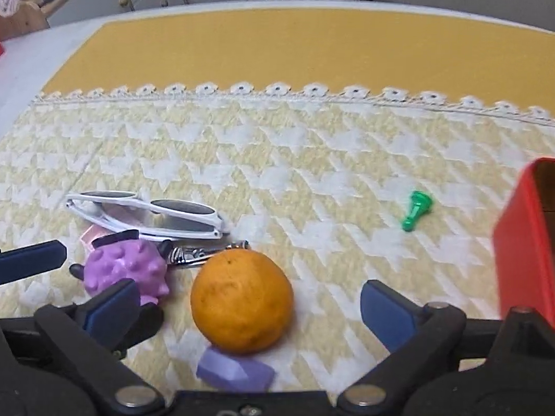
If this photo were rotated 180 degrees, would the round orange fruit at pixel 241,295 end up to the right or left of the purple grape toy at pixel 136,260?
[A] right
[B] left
[B]

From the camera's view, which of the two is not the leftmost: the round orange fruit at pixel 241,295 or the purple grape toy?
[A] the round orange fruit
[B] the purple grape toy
[A]

